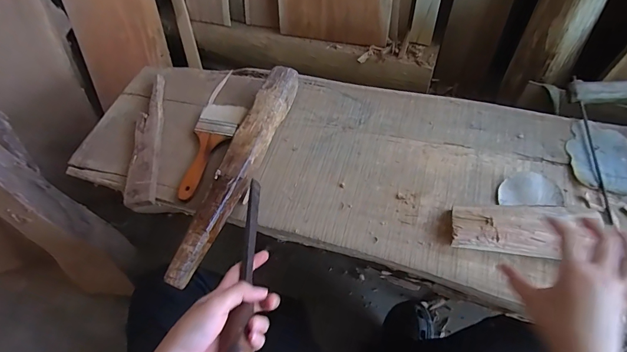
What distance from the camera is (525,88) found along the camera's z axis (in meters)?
0.67

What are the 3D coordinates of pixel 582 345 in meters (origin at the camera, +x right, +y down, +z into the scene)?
(0.239, 0.151, 0.318)

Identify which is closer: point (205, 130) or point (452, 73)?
point (205, 130)

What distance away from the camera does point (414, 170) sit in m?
0.54

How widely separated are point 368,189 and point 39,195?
0.57 meters

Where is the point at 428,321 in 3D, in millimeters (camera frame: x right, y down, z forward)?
(208, 262, 646)

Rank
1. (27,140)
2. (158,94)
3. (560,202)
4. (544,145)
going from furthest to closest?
(27,140)
(158,94)
(544,145)
(560,202)

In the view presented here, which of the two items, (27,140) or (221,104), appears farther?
(27,140)

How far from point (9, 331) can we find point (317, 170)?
29.24 inches

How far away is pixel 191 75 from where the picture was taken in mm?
663

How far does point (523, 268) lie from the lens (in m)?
0.46

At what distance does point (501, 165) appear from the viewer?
0.53m

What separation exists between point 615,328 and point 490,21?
616 mm

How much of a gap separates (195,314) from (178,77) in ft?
1.53

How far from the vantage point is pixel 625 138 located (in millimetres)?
531

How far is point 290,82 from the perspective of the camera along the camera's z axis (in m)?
0.58

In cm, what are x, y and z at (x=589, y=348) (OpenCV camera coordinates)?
(24.3, 15.2, 31.4)

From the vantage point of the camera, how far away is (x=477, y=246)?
457 millimetres

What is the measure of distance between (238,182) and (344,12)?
1.574 feet

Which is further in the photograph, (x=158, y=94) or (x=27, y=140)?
(x=27, y=140)

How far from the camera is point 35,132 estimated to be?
0.72 m

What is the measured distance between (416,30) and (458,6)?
93 mm

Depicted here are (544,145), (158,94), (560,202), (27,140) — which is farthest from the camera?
(27,140)
